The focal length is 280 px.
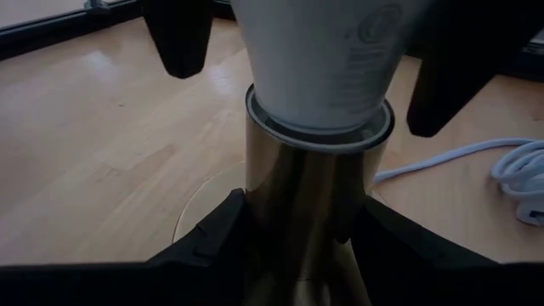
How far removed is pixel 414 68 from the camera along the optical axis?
0.276 m

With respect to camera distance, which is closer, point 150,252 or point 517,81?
point 150,252

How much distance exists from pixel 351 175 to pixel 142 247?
99mm

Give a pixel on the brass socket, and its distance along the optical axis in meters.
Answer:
(307, 195), 0.071 meters

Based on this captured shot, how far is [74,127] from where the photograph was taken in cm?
18.1

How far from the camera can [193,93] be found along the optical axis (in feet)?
0.727

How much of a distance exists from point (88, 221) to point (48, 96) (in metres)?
0.139

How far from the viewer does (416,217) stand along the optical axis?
13.8 cm

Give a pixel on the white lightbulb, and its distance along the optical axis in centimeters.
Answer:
(319, 59), 5.0 centimeters

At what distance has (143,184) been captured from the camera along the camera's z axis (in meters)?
0.146

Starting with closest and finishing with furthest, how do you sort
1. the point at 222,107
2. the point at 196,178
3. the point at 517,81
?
the point at 196,178
the point at 222,107
the point at 517,81

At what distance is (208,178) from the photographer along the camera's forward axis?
15.0cm

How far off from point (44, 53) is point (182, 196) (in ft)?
0.801

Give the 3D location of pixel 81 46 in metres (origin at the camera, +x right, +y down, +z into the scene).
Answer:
(-0.199, -0.113, 0.280)

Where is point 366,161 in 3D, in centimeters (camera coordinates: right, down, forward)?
(2.2, 0.1, 6.7)

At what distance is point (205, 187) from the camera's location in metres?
0.143

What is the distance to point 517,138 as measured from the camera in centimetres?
18.7

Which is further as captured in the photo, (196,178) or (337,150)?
(196,178)

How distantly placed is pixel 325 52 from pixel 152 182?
128mm
